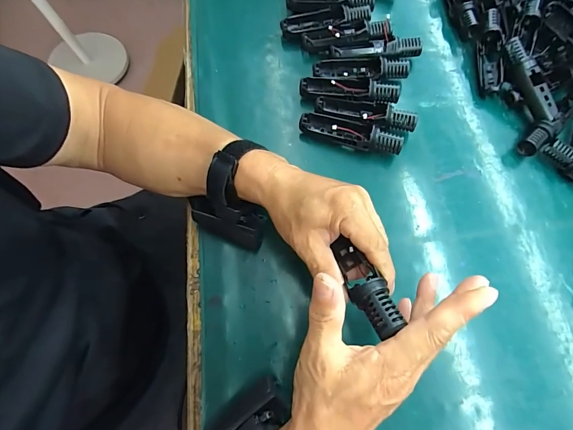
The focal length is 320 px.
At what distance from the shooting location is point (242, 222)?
321 mm

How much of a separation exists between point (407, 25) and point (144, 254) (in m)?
0.514

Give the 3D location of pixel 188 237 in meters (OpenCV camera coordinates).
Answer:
(-0.103, 0.024, 0.358)

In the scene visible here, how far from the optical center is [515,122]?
15.72 inches

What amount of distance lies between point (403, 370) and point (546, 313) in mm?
228

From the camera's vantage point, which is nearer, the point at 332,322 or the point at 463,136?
the point at 332,322

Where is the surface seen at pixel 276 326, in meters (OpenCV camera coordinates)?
(-0.008, 0.110, 0.321)

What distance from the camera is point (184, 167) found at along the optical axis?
1.040 ft

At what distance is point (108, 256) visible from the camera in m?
0.461

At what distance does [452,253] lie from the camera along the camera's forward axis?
34.0cm

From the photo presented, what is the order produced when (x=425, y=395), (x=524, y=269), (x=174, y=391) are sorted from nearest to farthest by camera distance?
1. (x=425, y=395)
2. (x=524, y=269)
3. (x=174, y=391)

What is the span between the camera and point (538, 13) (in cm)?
39.1

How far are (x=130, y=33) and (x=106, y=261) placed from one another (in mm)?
1640

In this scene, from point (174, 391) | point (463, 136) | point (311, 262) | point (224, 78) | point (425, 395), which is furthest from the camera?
point (174, 391)

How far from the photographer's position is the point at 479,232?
1.132 feet

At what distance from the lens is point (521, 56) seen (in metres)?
0.376

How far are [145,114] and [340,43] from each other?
26.2 centimetres

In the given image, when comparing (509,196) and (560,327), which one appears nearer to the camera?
(560,327)

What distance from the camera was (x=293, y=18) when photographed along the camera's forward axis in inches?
17.15

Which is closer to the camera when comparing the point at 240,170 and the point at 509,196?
the point at 240,170

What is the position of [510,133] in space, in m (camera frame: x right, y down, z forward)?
(0.298, -0.108, 0.397)

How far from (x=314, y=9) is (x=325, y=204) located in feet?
1.086

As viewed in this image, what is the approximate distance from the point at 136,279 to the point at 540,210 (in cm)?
53.4
